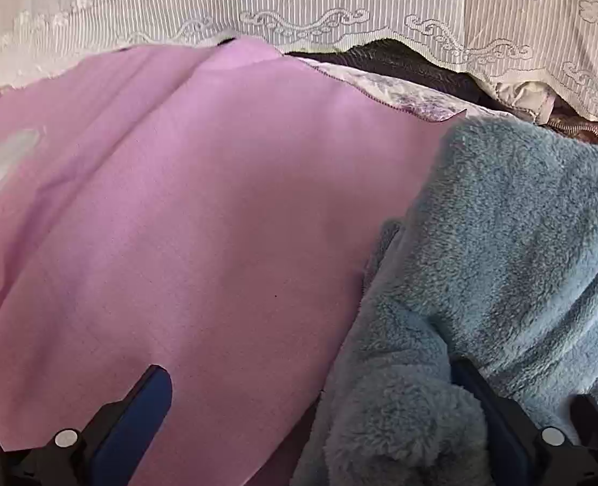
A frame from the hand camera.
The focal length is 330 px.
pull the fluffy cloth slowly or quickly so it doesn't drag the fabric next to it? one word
Slowly
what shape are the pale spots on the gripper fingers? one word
Round
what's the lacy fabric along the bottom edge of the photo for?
The lacy fabric is along the top edge, not the bottom, and its purpose isn't clear.
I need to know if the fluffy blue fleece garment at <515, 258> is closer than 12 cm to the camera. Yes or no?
yes
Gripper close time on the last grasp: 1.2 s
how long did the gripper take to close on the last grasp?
It took 1.2 s to close.
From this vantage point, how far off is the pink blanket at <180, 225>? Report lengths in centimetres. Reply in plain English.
Close to 17.2 cm.
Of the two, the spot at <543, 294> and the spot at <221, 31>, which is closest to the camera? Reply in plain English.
The spot at <543, 294> is nearer the lens.
